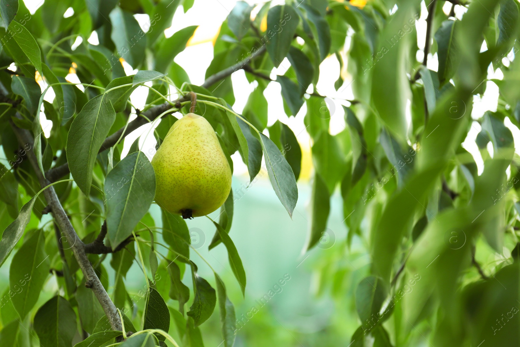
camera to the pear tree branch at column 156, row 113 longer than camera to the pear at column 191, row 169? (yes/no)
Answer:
Yes.
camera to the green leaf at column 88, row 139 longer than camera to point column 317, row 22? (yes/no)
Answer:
No.
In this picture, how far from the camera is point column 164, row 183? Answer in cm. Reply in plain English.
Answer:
In this image, the depth of point column 164, row 183 is roughly 45.2 centimetres.
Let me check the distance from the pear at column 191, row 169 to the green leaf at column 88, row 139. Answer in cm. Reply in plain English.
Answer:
The segment joining the pear at column 191, row 169 and the green leaf at column 88, row 139 has a length of 8.6 centimetres.
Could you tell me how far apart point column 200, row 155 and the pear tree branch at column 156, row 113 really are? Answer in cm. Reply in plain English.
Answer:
A straight line from point column 200, row 155 to the pear tree branch at column 156, row 113 would be 9.9 centimetres long.
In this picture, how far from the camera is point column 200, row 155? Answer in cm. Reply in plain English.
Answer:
Point column 200, row 155 lies at roughly 45.8 centimetres from the camera.
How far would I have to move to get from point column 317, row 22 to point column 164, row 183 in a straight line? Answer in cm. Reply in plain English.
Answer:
Measured point to point, point column 317, row 22 and point column 164, row 183 are 28.3 centimetres apart.
